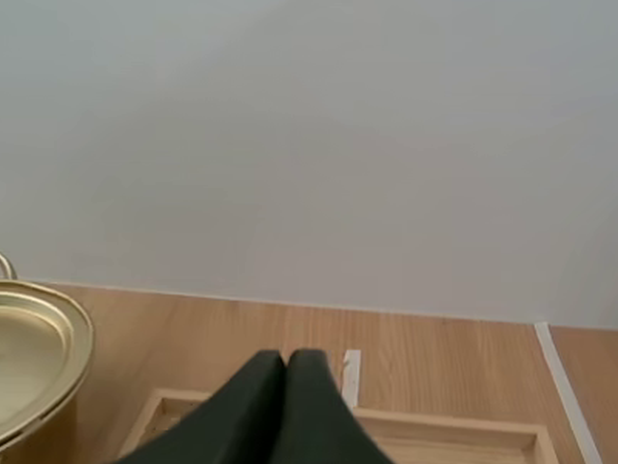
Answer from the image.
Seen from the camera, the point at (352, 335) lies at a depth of 503 mm.
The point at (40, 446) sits 336 mm from the camera.
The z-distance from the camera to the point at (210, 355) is 478 mm.
